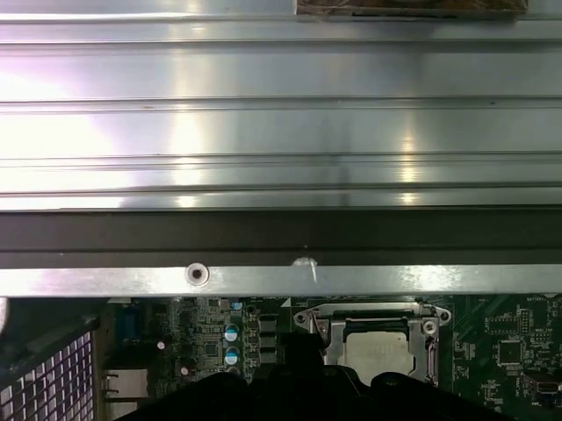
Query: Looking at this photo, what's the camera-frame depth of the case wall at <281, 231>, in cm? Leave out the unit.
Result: 7.5
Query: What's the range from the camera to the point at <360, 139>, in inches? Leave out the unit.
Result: 9.6
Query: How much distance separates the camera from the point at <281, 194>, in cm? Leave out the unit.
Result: 24.6
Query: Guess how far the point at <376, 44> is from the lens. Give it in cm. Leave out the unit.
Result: 24.3
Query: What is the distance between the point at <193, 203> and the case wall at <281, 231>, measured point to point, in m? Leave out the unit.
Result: 0.180
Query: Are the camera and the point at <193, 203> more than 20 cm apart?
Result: Yep.
